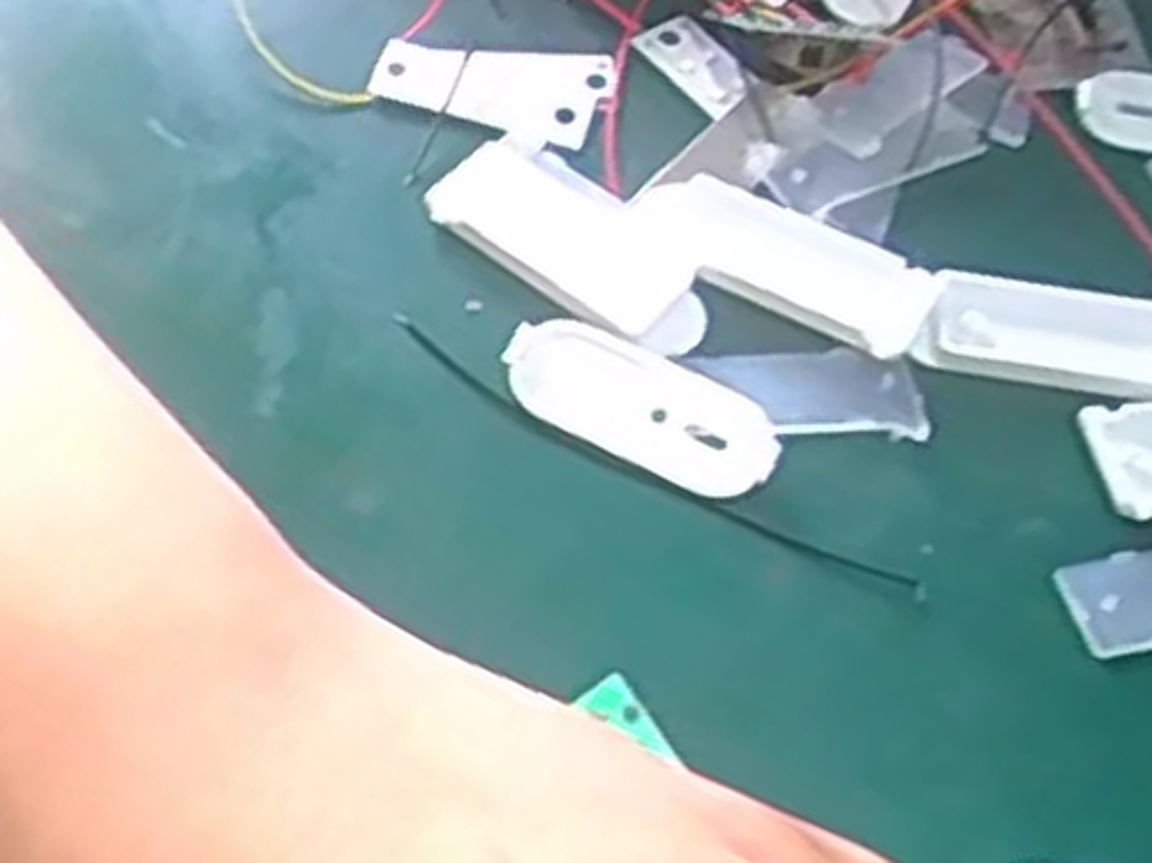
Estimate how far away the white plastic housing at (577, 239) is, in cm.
34.6
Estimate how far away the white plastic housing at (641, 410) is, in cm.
32.0
